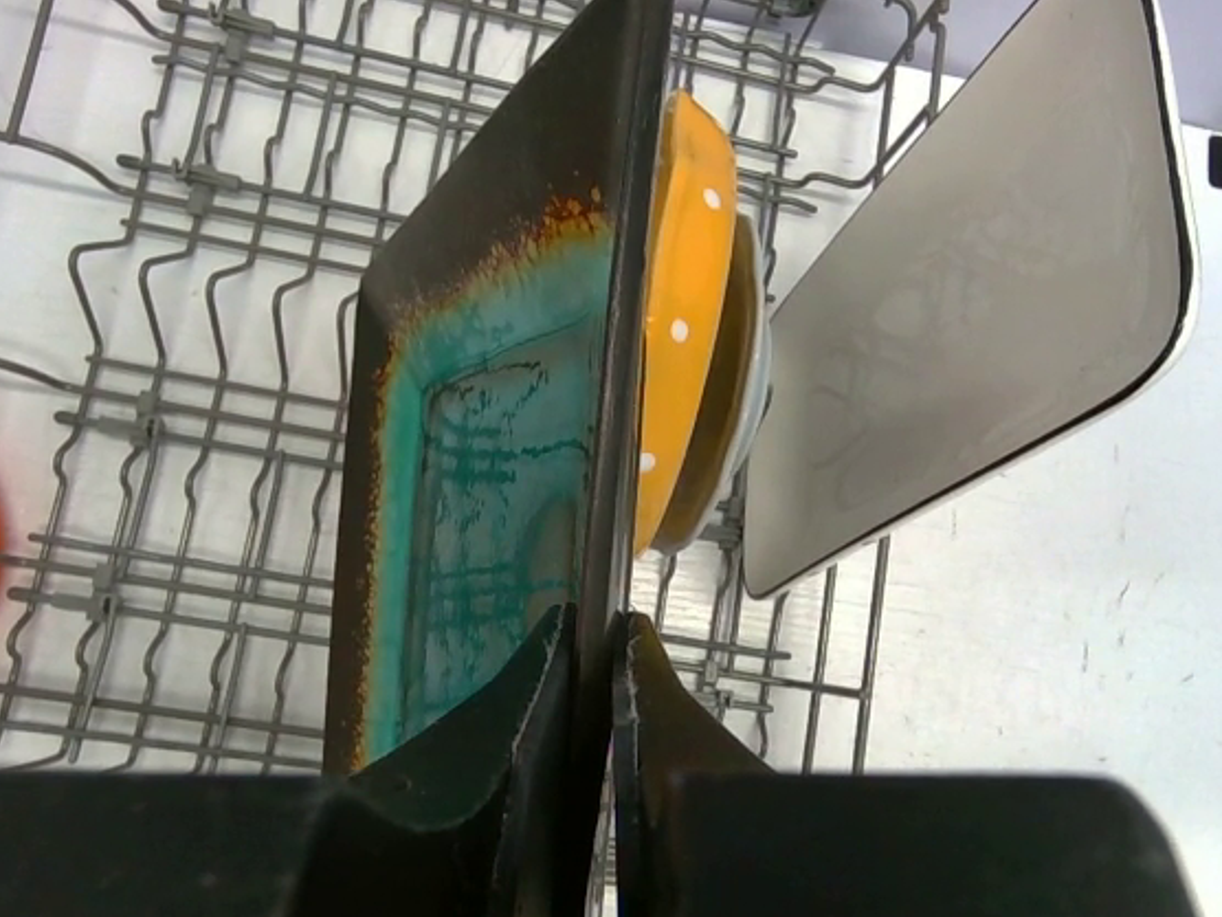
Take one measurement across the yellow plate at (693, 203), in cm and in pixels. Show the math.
Actual size: about 13.1 cm
Opposite edges: (672, 496), (702, 108)
Apparent size = sqrt((702 - 672)^2 + (496 - 108)^2) = 389 px
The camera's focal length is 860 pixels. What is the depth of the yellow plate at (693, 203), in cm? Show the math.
Depth = focal length * actual size / apparent size = 860 * 13.1 / 389 = 29.0 cm
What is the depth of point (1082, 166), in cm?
24.3
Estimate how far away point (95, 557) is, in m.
0.398
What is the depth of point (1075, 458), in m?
0.484
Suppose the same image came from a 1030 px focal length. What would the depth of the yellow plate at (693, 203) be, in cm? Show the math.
Depth = focal length * actual size / apparent size = 1030 * 13.1 / 389 = 34.7 cm
